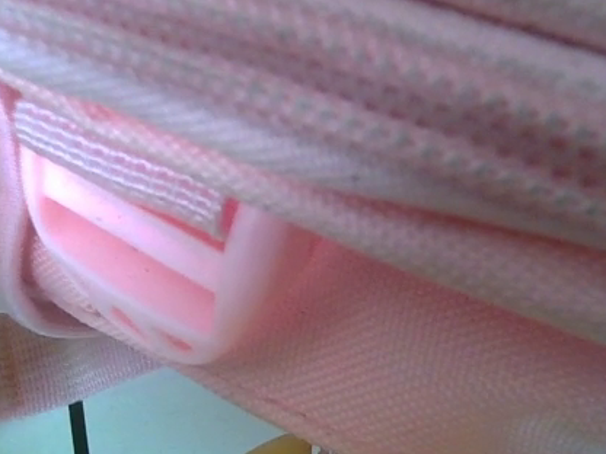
- Tell me how far it is between the surface at x=102, y=354 and the surface at x=236, y=412. Measure in meters. Roughly is fine. Answer in a sentence.
- The estimated distance from the surface at x=236, y=412 to the surface at x=102, y=354 is 0.03 meters.
- distance from camera to the surface at x=85, y=448, in meters? Roughly is fine. Answer in a sentence.
- The camera sees the surface at x=85, y=448 at a depth of 0.13 meters.
- Need depth of the surface at x=117, y=431 from the camera. Measure in meters. Roughly is fine. Answer in a sentence.
- The distance from the camera to the surface at x=117, y=431 is 0.13 meters.
- Is the surface at x=137, y=438 at a shallower depth than the surface at x=516, y=344? Answer yes or no.
- No
- How far is the surface at x=236, y=412 from me, looking through this camera, in meters? Roughly is fine. Answer in a sentence.
- The picture puts the surface at x=236, y=412 at a depth of 0.13 meters.
- What's the as-the-crow-flies distance from the surface at x=184, y=411 to the surface at x=85, y=448, in meters? Roughly is fine. Answer in a sentence.
- The estimated distance from the surface at x=85, y=448 to the surface at x=184, y=411 is 0.03 meters.
- please estimate depth for the surface at x=102, y=354
Measure in meters. Roughly is fine. Answer in a sentence.
- The z-distance from the camera to the surface at x=102, y=354 is 0.13 meters.
